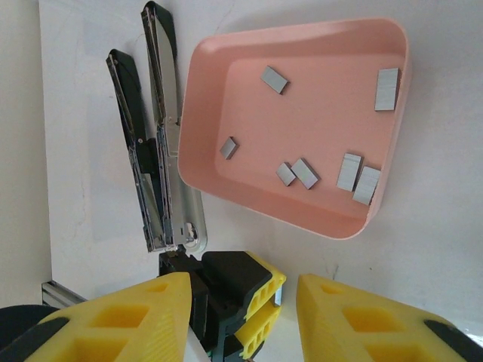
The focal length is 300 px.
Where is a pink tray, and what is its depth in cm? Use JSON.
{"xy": [324, 118], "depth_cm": 22.8}
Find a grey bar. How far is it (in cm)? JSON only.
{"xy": [388, 77], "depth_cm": 19.4}
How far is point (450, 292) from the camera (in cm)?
18.1
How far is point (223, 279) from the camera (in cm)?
21.0
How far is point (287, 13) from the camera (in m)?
0.249
